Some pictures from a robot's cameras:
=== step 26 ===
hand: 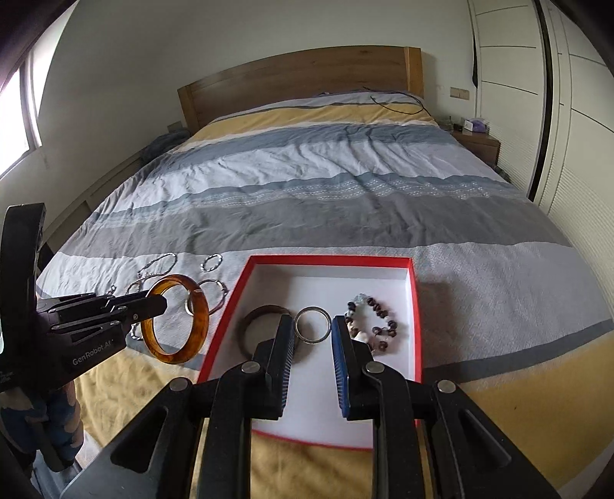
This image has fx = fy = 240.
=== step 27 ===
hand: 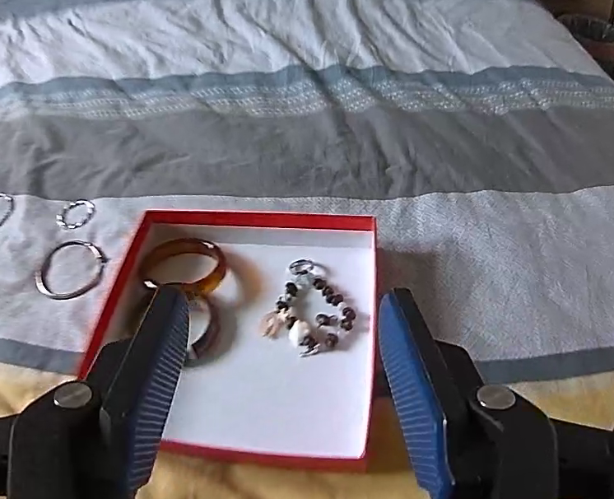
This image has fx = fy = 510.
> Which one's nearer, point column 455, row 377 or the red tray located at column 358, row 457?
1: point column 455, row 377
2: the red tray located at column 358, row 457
1
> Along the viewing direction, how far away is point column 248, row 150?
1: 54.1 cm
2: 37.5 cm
1
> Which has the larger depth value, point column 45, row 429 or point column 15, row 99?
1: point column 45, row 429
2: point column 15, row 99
2
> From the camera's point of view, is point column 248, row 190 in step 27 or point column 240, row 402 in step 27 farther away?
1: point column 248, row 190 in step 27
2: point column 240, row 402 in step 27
1
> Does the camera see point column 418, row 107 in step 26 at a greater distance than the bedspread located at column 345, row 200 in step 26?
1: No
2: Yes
2
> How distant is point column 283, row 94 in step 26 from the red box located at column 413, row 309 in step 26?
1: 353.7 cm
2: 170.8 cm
2
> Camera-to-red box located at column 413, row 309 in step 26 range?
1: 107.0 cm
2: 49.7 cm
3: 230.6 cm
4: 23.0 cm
4
